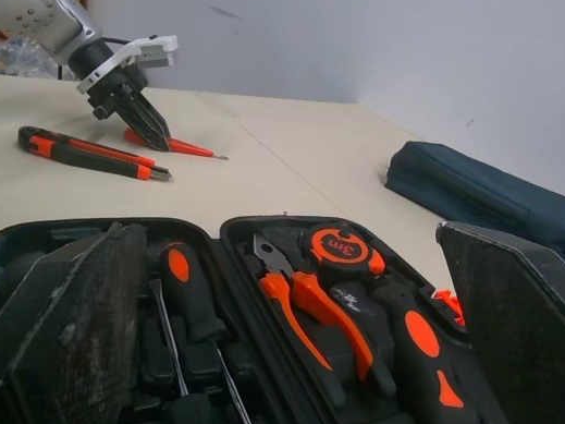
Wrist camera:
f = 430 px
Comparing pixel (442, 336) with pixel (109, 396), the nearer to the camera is pixel (109, 396).
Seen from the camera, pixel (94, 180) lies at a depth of 39.3 cm.
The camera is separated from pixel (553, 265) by 7.1 cm.
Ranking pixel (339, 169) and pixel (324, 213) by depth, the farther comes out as pixel (339, 169).
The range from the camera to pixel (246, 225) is 34.9 cm.
